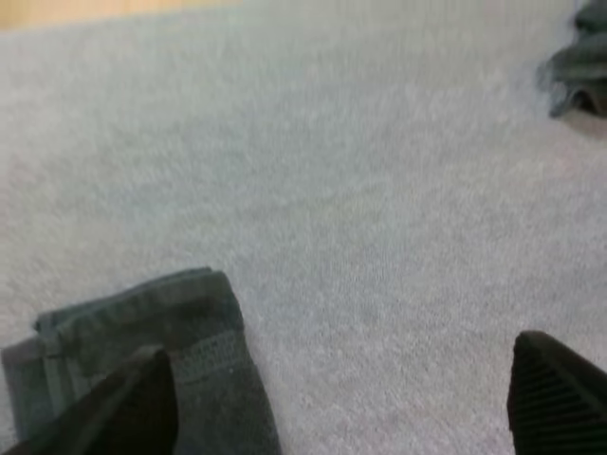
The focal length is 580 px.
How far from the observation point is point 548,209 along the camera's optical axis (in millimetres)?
494

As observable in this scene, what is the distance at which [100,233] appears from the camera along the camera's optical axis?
47.4cm

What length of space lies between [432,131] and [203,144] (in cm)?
20.8

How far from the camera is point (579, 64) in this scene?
20.88 inches

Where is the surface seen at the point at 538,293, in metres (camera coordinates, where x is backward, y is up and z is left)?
(-0.459, -0.044, -0.176)

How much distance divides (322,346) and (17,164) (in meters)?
0.306

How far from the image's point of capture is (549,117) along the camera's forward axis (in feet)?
1.769

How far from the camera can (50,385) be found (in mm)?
382

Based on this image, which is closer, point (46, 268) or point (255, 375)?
point (255, 375)

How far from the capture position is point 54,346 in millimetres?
395

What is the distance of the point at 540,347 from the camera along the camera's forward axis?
89 millimetres

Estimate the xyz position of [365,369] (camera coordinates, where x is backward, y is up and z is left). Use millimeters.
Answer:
(-429, -97, -37)

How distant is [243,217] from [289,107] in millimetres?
121

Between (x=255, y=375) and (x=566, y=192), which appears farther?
(x=566, y=192)

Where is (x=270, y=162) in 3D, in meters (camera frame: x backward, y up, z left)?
(-0.509, 0.066, 0.040)

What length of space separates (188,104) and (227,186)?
9.5 cm

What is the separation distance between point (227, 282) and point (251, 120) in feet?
0.591

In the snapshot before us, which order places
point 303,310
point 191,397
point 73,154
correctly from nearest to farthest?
point 191,397
point 303,310
point 73,154

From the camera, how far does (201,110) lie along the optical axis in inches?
20.92

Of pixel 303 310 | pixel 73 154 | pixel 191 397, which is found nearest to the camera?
pixel 191 397

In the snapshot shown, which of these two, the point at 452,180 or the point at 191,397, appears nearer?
the point at 191,397

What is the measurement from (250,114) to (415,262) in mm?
204

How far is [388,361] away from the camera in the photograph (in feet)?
1.416
